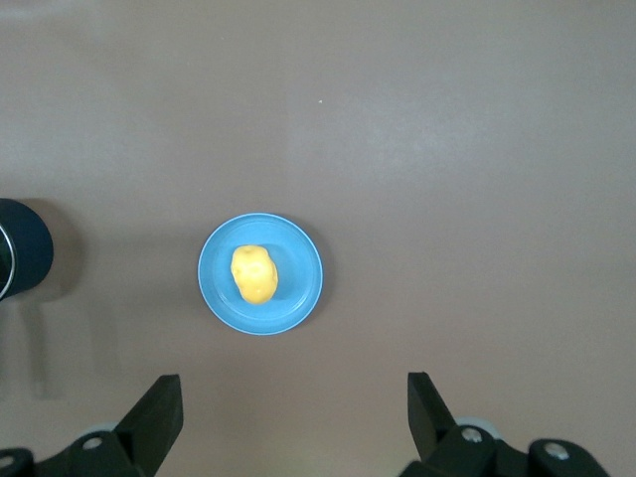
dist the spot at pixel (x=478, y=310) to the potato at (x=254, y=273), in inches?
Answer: ~14.2 inches
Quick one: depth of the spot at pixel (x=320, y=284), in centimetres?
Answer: ~59.9 centimetres
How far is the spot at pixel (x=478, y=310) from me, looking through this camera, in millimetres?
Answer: ~619 millimetres
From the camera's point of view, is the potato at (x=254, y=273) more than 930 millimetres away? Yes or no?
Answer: no
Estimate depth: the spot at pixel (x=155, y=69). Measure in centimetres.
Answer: ~58.1 centimetres
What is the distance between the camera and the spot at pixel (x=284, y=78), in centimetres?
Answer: ~57.5 centimetres
